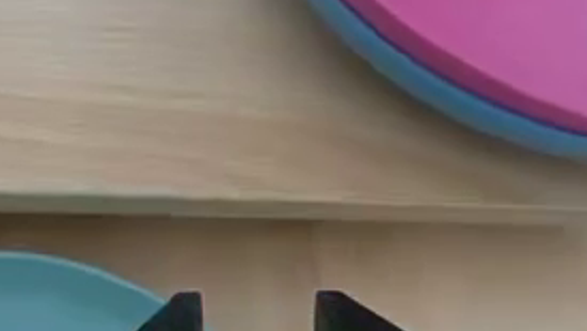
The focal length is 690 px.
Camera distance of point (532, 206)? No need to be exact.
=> In camera coordinates, point (532, 206) has a depth of 209 mm.
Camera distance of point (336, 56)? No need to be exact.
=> In camera coordinates, point (336, 56) has a depth of 219 mm.
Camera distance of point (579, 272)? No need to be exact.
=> In camera coordinates, point (579, 272) has a depth of 257 mm.
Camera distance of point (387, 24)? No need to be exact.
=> In camera coordinates, point (387, 24) has a depth of 181 mm.
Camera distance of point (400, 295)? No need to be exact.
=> In camera coordinates, point (400, 295) has a depth of 236 mm.
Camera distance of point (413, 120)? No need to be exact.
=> In camera coordinates, point (413, 120) has a depth of 213 mm.
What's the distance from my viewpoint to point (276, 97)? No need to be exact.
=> The camera is separated from point (276, 97) by 206 mm.
